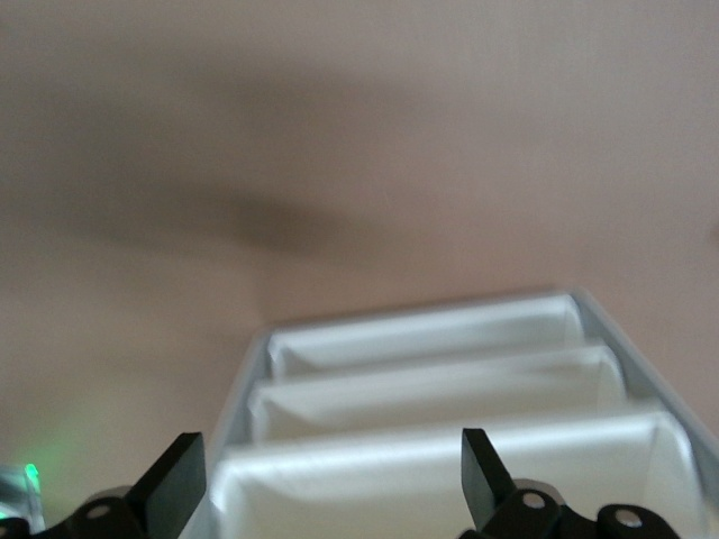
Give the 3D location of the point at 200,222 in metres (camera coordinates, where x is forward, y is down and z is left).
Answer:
(0.348, -0.041, 0.130)

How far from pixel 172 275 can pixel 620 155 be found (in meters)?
0.366

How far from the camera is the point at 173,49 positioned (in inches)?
11.31

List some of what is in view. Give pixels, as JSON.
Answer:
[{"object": "white cabinet", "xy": [449, 427]}]

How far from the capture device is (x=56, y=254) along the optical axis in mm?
364

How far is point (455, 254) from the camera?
0.356 m

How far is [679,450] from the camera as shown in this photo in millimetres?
217

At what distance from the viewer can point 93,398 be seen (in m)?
0.444

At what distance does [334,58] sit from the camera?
0.288 meters

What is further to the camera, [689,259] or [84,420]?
[84,420]

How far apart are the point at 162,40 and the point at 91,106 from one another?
72mm

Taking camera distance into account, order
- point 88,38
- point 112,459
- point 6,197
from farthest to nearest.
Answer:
point 112,459 > point 6,197 > point 88,38

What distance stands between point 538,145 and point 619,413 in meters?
0.187

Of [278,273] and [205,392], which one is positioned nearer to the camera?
[278,273]

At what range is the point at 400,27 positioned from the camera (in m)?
0.278

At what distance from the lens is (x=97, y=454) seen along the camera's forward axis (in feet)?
1.598

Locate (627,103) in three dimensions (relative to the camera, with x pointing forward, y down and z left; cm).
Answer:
(29.7, -11.8, -18.2)

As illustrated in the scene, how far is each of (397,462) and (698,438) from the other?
0.503 ft
